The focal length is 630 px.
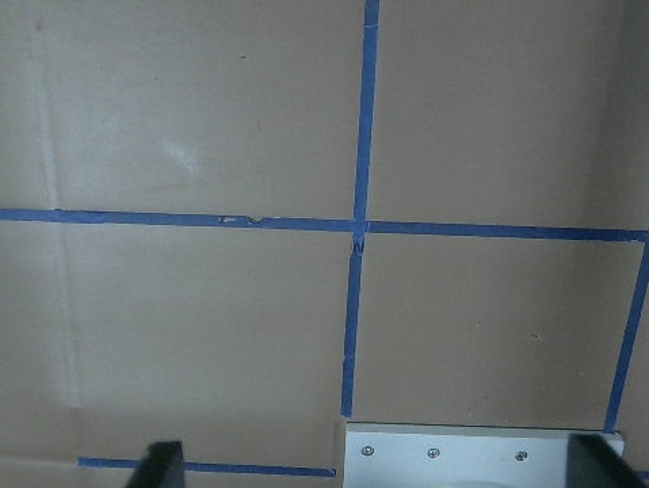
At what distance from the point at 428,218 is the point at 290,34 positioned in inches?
7.02

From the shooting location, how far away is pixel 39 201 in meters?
0.51

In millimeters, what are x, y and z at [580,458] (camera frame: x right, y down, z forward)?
(56, 47, 138)

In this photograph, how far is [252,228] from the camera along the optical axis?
1.668 feet

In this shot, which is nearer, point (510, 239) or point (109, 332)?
point (510, 239)

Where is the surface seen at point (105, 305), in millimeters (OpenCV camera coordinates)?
(-187, 53, 539)

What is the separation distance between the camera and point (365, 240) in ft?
1.67

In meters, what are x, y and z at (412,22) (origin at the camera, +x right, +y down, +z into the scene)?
(0.063, -0.160, 0.445)

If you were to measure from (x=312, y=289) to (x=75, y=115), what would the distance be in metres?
0.23

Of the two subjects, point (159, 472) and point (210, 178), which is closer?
point (159, 472)

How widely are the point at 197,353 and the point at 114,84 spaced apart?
9.30 inches

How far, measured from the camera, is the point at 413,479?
0.59m

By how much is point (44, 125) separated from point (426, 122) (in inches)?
11.57

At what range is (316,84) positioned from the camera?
1.523 feet

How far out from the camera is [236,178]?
49.3 centimetres

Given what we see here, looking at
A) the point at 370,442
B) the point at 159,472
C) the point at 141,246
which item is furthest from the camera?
the point at 370,442

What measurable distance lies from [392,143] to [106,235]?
244 millimetres

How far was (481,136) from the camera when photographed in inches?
18.70

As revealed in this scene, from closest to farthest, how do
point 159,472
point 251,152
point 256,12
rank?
1. point 159,472
2. point 256,12
3. point 251,152

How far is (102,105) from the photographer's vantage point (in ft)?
1.56

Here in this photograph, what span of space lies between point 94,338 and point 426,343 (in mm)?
289

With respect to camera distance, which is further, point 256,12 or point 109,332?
point 109,332

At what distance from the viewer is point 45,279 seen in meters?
0.53
